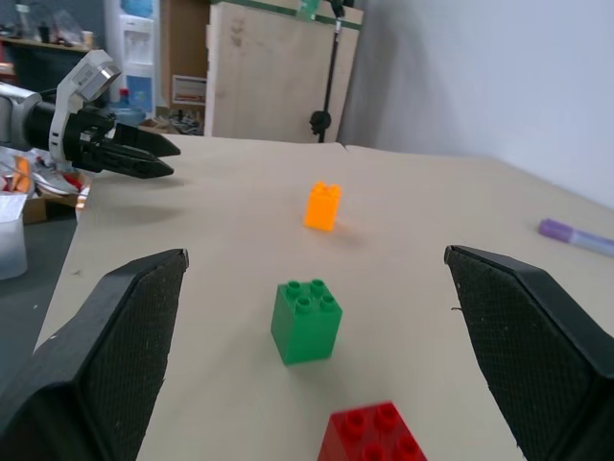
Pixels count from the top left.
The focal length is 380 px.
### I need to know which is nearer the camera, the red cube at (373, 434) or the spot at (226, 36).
red cube at (373, 434)

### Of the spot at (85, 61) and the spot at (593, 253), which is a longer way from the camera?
spot at (593, 253)

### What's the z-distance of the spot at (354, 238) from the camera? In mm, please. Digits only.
404

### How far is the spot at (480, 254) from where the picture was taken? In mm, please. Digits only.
90

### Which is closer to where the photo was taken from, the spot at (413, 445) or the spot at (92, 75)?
spot at (413, 445)

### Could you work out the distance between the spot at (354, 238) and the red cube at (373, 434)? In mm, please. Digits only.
260

